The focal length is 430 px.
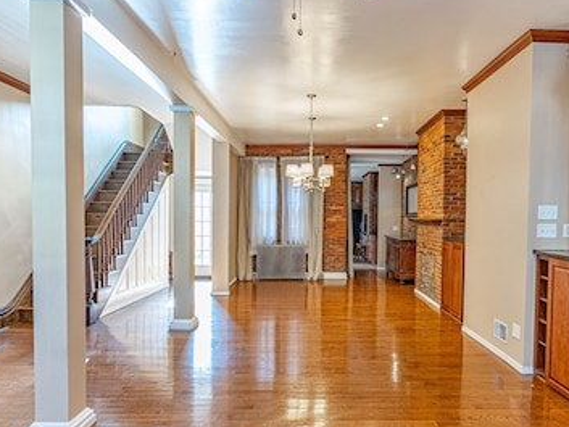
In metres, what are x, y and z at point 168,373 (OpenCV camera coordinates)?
(-0.96, 1.35, 3.62)

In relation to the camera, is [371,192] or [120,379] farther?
[371,192]

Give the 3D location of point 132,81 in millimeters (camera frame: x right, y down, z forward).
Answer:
(-1590, -1396, 4749)

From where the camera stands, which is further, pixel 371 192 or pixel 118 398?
pixel 371 192

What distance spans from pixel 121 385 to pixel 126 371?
320 millimetres

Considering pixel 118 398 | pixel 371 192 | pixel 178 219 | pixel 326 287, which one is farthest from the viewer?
pixel 371 192

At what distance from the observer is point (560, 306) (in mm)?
3049

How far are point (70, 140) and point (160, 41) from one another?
1.68 meters

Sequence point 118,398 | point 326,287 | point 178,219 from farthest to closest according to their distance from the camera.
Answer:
point 326,287 > point 178,219 > point 118,398

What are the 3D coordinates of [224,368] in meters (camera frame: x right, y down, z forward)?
(-0.50, 1.34, 3.69)

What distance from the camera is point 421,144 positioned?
7.17m

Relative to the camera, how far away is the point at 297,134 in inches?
319

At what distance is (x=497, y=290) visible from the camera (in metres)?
3.93

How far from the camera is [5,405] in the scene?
3046 mm

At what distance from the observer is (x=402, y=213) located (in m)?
9.54

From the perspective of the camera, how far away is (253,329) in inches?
195

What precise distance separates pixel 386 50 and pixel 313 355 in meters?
2.88

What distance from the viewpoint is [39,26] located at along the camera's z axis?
2474 mm

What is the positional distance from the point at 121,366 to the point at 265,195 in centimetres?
540

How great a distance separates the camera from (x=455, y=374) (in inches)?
136

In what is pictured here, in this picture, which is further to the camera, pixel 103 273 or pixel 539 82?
pixel 103 273

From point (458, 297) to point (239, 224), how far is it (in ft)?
15.5

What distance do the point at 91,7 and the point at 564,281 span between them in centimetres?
369
